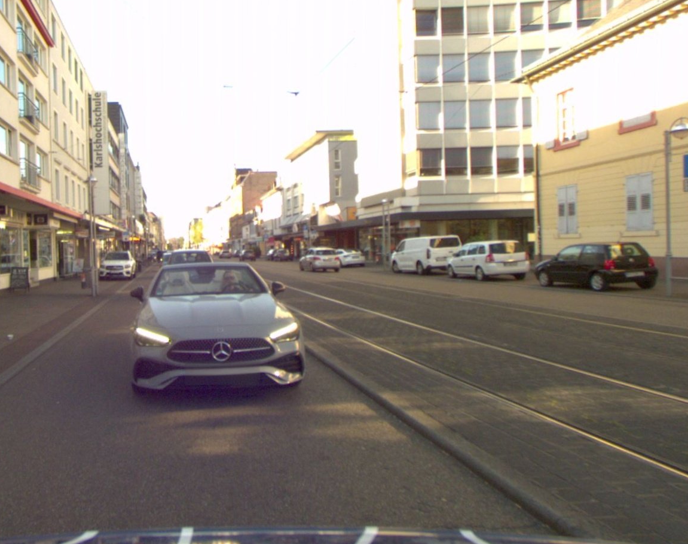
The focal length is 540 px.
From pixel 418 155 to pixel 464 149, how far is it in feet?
10.1

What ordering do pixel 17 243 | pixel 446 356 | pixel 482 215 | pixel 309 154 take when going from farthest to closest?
pixel 309 154 > pixel 482 215 > pixel 17 243 > pixel 446 356

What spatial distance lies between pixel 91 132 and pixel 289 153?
3952 cm

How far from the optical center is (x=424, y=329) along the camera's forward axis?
426 inches

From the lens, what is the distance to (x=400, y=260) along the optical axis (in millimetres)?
32126

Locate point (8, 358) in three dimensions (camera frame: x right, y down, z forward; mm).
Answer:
(-5268, 1421, 7672)

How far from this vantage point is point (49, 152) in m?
25.5

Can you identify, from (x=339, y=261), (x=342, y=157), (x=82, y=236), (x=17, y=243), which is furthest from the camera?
(x=342, y=157)

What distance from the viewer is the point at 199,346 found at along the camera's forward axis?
16.6 feet

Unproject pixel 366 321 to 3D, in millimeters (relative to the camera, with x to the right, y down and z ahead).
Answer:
(373, 1021, 11860)

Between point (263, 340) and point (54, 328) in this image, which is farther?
point (54, 328)

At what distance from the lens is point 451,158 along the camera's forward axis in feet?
134

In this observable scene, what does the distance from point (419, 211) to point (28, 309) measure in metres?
30.0

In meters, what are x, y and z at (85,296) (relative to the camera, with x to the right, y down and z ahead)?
(-9.34, 0.95, 18.39)

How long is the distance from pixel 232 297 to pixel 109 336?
3.99m

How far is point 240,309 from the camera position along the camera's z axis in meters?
6.38

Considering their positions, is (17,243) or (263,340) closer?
(263,340)

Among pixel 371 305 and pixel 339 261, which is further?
pixel 339 261

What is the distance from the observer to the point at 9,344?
8.61m

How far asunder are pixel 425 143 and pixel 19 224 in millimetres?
28229

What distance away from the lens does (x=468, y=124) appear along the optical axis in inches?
1607

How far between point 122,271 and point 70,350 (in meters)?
20.5

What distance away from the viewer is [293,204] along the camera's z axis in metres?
76.2
